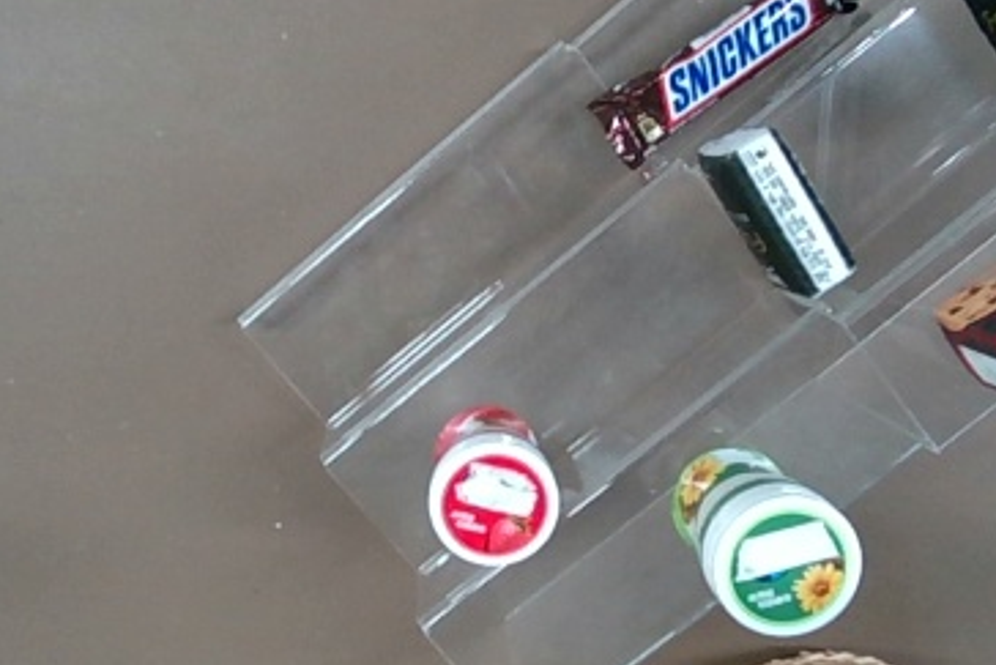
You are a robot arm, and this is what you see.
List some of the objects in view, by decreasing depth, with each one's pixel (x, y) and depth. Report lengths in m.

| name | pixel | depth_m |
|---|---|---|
| chocolate bar | [753, 173] | 0.423 |
| red can | [493, 499] | 0.398 |
| white tub with green lid label | [772, 551] | 0.371 |

